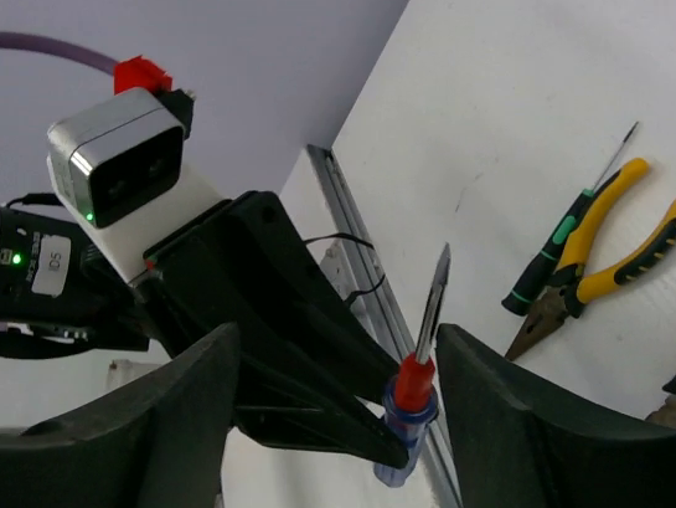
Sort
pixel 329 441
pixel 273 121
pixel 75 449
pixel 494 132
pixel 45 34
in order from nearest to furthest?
pixel 75 449 < pixel 329 441 < pixel 494 132 < pixel 45 34 < pixel 273 121

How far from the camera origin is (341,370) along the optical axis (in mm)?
199

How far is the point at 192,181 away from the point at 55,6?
0.468 meters

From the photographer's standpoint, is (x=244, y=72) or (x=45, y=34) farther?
(x=244, y=72)

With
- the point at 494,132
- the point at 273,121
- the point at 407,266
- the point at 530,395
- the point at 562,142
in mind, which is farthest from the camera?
the point at 273,121

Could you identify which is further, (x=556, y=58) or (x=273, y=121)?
(x=273, y=121)

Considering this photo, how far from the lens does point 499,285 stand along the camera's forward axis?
0.377 m

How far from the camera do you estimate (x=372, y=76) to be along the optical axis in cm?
60.6

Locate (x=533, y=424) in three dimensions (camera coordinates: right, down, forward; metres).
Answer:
(0.030, 0.026, 0.074)

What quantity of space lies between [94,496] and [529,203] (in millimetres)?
357

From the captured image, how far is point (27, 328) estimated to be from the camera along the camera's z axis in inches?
9.33

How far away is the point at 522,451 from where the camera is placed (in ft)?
0.254

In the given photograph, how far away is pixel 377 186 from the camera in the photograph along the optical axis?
55.4cm

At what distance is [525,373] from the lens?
0.326 ft

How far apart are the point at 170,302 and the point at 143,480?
12.1cm

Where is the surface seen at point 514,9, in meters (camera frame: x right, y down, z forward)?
(0.149, -0.207, 0.410)

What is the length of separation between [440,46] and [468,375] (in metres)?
0.455

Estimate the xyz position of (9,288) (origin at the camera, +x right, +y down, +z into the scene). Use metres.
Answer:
(-0.147, 0.016, 0.217)

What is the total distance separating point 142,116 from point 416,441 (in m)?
0.161

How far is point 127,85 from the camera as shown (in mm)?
180

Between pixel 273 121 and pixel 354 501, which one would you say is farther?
pixel 273 121

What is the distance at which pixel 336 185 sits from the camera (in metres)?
0.640

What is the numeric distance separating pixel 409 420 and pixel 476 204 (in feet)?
0.882
